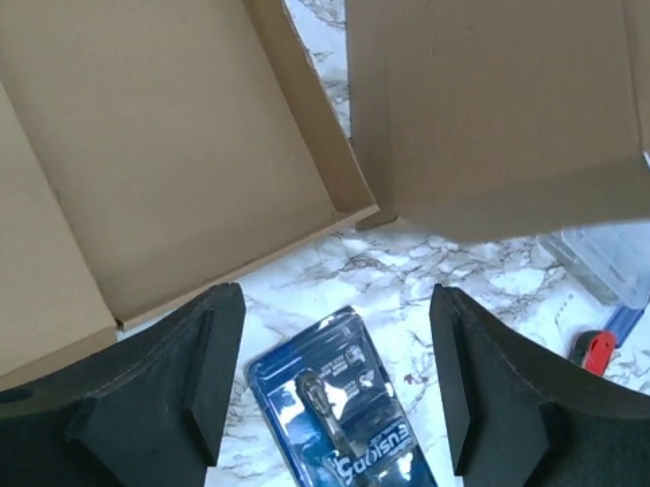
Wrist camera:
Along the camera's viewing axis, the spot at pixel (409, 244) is 46.2 cm out.
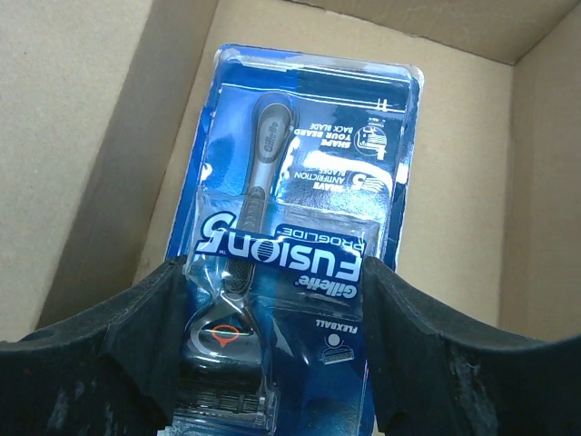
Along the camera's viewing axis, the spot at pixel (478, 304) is 17.9 cm out.
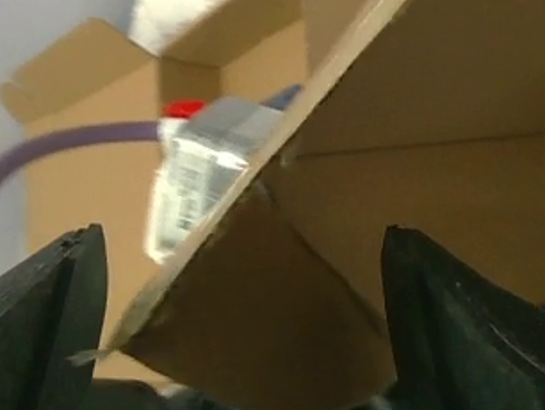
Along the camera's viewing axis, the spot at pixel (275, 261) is 16.4 cm out.
